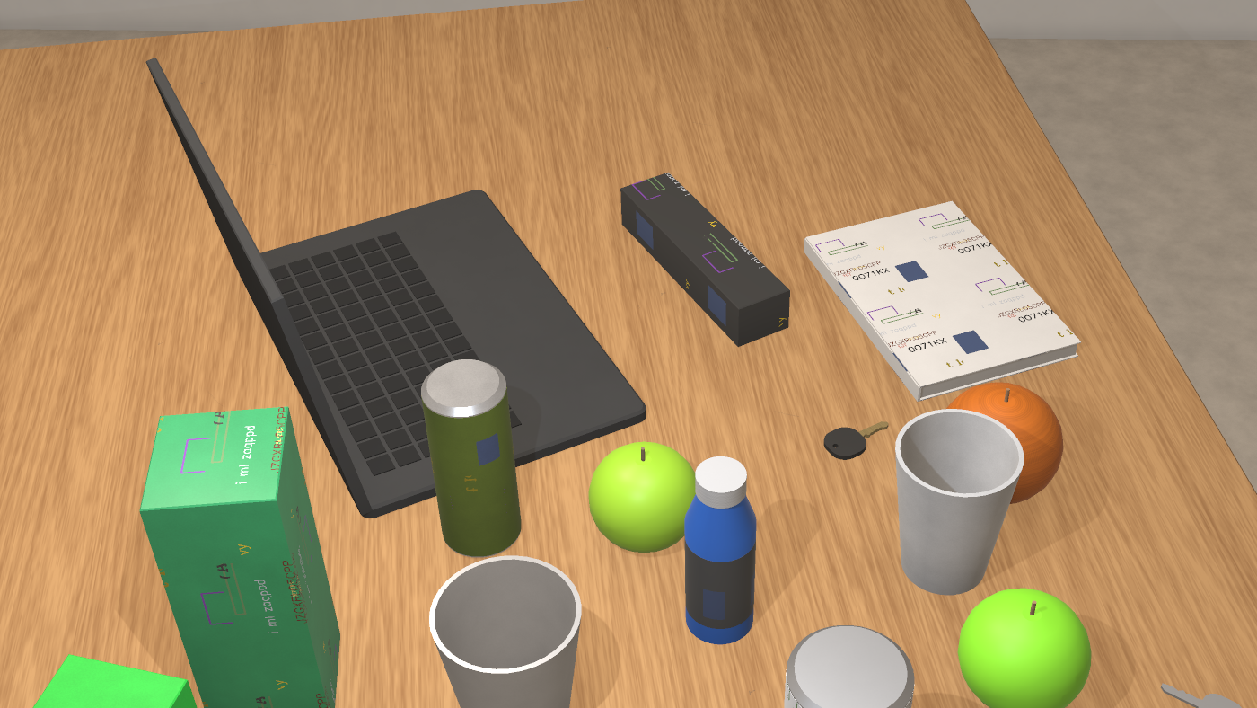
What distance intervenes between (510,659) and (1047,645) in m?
0.32

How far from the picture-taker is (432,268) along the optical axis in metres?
1.28

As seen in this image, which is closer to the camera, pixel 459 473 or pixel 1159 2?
pixel 459 473

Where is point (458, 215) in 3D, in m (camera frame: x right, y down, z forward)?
(-0.142, -0.116, 1.331)

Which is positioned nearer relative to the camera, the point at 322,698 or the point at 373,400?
the point at 322,698

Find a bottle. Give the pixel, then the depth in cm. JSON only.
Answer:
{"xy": [720, 553], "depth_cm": 93.9}

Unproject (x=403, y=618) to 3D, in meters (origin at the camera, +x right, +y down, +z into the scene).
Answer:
(-0.143, 0.169, 1.017)

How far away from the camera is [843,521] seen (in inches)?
42.10

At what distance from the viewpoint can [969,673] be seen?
3.035ft

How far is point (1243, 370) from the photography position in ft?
8.22

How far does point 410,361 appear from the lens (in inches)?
46.79

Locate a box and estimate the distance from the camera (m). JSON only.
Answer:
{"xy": [242, 559], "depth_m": 0.852}

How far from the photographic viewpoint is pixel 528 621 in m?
0.95

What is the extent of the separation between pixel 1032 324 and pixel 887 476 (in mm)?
191

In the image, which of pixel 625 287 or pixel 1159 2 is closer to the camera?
pixel 625 287

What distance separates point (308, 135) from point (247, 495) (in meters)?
0.69

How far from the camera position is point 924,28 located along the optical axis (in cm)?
156.9

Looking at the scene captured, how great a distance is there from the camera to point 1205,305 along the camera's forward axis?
8.632ft

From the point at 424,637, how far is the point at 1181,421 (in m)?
0.55
